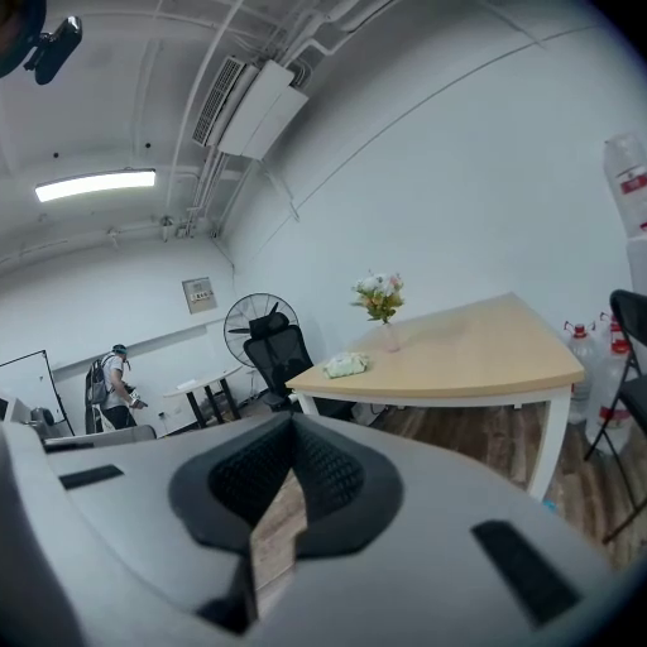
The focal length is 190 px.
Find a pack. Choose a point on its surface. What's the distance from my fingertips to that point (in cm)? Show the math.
Where the fingertips would meet: at (285, 412), depth ≈ 10.7 cm
Pack: at (344, 365), depth ≈ 70.3 cm
Forward = object depth - fingertip depth = 70.3 - 10.7 = 59.6 cm
Right of the fingertips ≈ 18.4 cm
Down from the fingertips ≈ 11.0 cm
Straight-line distance = √(forward² + right² + down²) = √(59.6² + 18.4² + 11.0²) = 63.3 cm
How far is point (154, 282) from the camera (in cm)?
244.2
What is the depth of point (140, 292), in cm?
229.9
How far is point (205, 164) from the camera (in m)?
1.697
